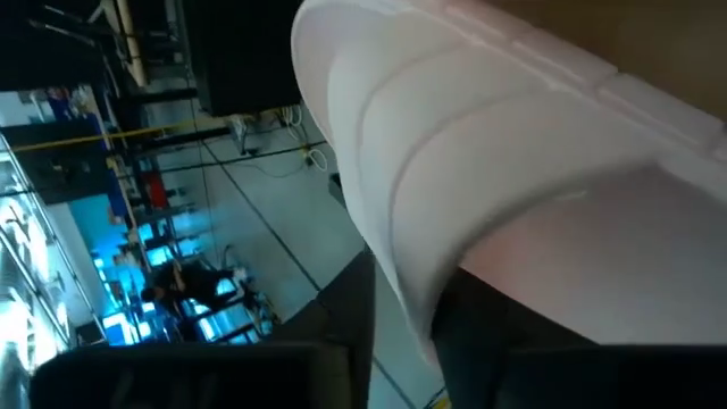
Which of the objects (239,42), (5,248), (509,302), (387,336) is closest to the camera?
(509,302)

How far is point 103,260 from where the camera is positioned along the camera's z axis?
386.5cm

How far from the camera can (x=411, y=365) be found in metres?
2.246

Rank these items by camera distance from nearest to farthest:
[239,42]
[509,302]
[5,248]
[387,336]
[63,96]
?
[509,302] < [239,42] < [387,336] < [63,96] < [5,248]

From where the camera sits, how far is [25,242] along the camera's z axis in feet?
11.848

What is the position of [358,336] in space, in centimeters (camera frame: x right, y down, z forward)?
(-0.1, 2.3, 6.6)

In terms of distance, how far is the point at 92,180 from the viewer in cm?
272.9

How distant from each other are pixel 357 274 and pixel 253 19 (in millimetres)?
2276

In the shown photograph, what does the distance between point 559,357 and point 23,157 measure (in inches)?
132.24

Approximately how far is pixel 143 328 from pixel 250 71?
3459mm

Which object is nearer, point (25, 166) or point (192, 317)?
point (25, 166)

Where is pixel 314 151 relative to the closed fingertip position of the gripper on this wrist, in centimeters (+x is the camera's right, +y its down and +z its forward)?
(-35.8, -39.6, 236.0)

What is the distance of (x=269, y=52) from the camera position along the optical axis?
2.128 meters

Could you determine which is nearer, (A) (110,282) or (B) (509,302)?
(B) (509,302)

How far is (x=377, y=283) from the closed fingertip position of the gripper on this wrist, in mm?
2237

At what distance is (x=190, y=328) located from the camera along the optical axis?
4218mm

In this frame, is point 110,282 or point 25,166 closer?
point 25,166

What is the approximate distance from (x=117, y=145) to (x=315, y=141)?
4.937 feet

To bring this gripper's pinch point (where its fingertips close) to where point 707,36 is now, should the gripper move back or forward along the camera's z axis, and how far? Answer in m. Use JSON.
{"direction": "forward", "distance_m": 0.083}

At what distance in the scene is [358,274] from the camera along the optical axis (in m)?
0.088

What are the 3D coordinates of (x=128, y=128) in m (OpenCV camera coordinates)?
(-1.750, -0.583, 2.690)

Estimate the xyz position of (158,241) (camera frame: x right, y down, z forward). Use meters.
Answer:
(-2.362, 0.381, 4.158)

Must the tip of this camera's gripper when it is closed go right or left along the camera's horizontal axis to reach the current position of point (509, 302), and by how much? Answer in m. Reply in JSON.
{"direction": "right", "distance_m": 0.018}

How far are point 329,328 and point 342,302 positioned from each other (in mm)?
11

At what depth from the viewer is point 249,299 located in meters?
4.468

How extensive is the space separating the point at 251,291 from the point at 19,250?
227.3 cm

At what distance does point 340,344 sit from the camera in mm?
57
